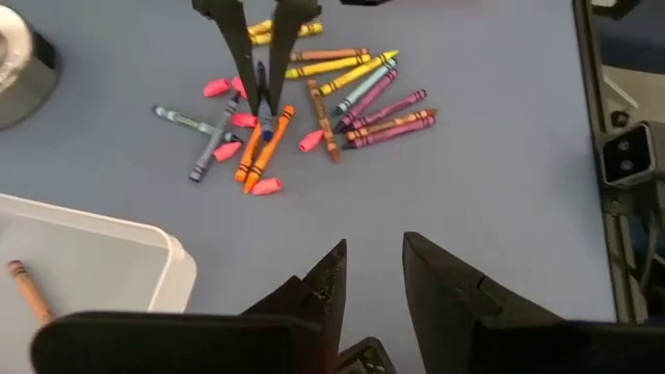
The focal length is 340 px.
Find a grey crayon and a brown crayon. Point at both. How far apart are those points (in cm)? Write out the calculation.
Grey crayon: at (200, 169), depth ~ 29.2 cm
Brown crayon: at (324, 123), depth ~ 31.0 cm
Difference across the image ~ 11.7 cm
Depth difference = 31.0 - 29.2 = 1.8 cm
Straight-line distance = sqrt(difference across the image**2 + depth difference**2) = sqrt(11.7**2 + 1.8**2) = 11.8 cm
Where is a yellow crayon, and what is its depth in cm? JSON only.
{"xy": [313, 69], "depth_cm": 33.2}
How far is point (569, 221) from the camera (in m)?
0.293
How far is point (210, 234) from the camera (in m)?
0.282
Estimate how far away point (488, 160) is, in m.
0.310
